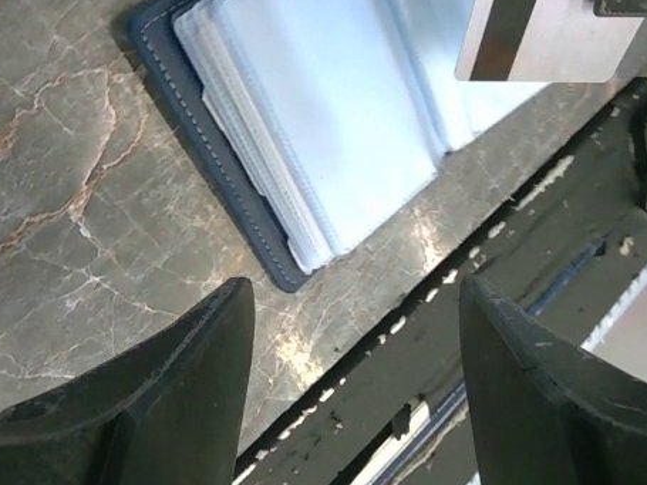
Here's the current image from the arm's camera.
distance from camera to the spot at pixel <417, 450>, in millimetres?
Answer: 284 millimetres
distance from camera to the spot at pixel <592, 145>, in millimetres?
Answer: 308 millimetres
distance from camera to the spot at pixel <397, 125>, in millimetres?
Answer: 210 millimetres
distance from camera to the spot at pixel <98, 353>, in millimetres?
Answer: 187 millimetres
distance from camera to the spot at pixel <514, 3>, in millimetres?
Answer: 163 millimetres
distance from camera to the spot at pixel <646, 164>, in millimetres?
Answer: 332 millimetres
